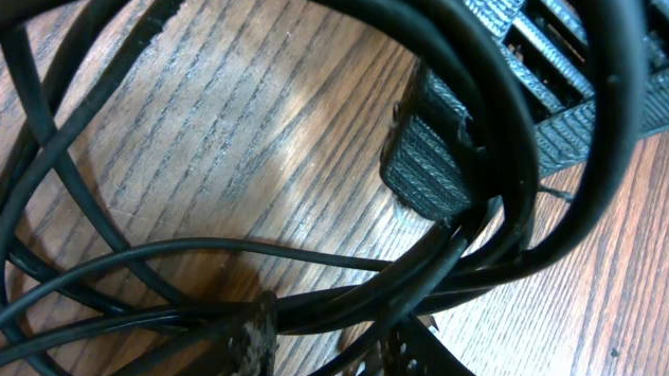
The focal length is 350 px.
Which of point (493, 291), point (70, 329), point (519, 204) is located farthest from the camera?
point (493, 291)

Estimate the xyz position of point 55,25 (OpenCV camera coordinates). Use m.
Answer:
(-0.082, -0.048, 0.100)

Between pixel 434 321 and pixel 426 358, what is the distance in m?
0.08

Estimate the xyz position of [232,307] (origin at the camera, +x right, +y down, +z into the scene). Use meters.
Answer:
(-0.032, 0.038, 0.109)

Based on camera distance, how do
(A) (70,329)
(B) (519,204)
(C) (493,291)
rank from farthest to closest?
(C) (493,291) > (A) (70,329) > (B) (519,204)

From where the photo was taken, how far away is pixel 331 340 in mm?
124

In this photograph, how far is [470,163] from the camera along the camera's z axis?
0.06 meters

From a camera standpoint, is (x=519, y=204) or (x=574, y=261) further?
(x=574, y=261)

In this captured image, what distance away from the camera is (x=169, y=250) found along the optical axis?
106 mm

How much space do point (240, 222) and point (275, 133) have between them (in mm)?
33

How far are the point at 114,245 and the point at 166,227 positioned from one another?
0.01m

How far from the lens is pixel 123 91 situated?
0.10 meters

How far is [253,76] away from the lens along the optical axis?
118 millimetres

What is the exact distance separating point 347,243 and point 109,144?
0.08 metres

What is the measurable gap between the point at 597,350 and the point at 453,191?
169 mm

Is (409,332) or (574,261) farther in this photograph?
(574,261)

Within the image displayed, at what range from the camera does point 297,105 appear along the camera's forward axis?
0.12m

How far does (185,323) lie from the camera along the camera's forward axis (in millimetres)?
106

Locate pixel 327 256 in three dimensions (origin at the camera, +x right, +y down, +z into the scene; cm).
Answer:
(-0.2, 2.5, 12.4)

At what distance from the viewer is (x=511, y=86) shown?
5.0 centimetres

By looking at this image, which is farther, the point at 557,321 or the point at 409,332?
the point at 557,321

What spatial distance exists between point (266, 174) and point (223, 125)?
21 millimetres

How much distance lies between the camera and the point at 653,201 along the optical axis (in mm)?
186
